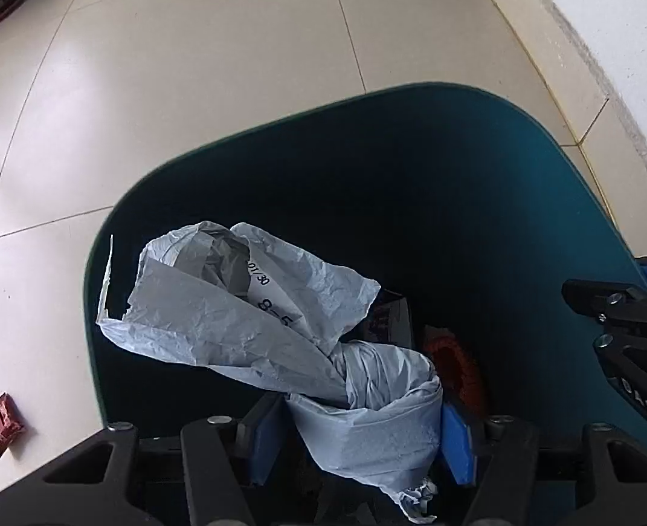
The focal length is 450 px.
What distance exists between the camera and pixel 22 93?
634 millimetres

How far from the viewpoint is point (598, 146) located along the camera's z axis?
1.472ft

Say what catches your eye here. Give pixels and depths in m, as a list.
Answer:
- crumpled grey plastic bag (256,323): 0.122 m
- red wrapper (4,421): 0.395 m
- teal trash bin (545,177): 0.187 m

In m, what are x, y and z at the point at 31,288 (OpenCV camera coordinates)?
(-0.366, 0.026, 0.475)

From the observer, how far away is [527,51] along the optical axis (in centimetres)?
57.7

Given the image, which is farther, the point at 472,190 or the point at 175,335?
the point at 472,190

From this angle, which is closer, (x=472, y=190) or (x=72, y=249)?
(x=472, y=190)

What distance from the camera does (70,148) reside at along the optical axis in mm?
561

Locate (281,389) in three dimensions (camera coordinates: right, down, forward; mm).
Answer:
(-12, 35, 122)

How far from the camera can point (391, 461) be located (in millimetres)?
120

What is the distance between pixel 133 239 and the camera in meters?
0.190

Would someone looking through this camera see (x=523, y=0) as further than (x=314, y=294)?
Yes

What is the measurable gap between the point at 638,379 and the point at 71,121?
2.368 ft

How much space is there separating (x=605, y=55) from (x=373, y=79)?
0.303 m

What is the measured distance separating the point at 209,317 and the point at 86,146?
568mm

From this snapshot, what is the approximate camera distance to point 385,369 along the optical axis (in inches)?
4.97

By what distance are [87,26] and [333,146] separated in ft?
2.584

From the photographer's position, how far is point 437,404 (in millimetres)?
119
